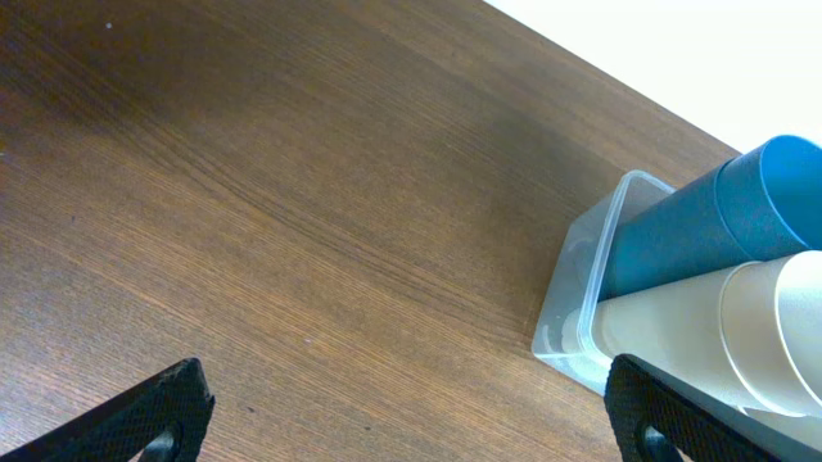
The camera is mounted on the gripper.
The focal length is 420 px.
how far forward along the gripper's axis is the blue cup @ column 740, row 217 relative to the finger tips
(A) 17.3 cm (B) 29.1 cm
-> A
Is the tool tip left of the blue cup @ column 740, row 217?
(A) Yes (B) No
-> A
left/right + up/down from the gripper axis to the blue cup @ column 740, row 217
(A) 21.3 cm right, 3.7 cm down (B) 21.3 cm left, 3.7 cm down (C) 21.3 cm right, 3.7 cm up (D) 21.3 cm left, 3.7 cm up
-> A
